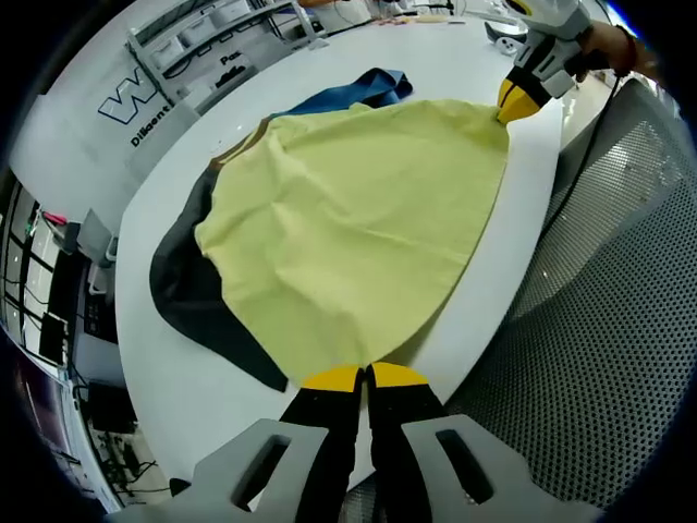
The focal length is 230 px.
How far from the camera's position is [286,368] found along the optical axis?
6.45 inches

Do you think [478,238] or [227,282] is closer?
[478,238]

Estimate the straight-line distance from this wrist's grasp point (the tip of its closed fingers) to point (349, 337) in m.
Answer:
0.031

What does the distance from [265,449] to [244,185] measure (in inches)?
12.20

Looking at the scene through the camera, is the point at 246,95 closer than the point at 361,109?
No

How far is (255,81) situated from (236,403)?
3.498 ft

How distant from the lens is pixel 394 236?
0.605ft

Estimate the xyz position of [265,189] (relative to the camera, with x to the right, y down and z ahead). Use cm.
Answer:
(-11.0, -9.0, 26.1)

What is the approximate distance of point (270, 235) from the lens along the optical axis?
223 mm

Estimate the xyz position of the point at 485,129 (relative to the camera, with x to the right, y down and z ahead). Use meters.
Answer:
(0.140, -0.142, 0.189)

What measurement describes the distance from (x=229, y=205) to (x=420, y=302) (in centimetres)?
26.6

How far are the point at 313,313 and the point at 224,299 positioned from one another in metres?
0.092

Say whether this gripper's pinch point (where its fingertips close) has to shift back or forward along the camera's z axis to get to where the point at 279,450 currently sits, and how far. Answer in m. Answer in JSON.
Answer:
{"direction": "back", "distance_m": 0.076}

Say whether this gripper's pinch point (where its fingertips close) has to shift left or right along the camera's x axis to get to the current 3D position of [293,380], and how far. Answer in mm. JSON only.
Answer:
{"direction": "left", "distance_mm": 45}

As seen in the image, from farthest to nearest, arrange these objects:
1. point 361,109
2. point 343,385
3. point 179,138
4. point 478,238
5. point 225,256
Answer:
point 179,138, point 361,109, point 225,256, point 478,238, point 343,385

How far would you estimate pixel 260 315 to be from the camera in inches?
7.42

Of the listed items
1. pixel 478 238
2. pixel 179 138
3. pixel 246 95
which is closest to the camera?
pixel 478 238

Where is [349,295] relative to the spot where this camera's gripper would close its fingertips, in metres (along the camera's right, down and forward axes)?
(-0.001, -0.025, 0.046)

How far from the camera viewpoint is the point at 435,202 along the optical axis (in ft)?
0.616

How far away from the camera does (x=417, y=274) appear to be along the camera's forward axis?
167 millimetres

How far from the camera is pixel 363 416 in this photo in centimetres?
13.6

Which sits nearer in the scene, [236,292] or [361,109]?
[236,292]

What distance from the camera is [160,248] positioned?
0.702 feet

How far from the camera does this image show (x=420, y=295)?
0.524 feet

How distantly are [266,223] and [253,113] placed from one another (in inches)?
15.86

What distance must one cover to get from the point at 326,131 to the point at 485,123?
0.665 ft

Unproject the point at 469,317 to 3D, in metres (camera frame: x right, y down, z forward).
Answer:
(0.081, 0.039, 0.145)
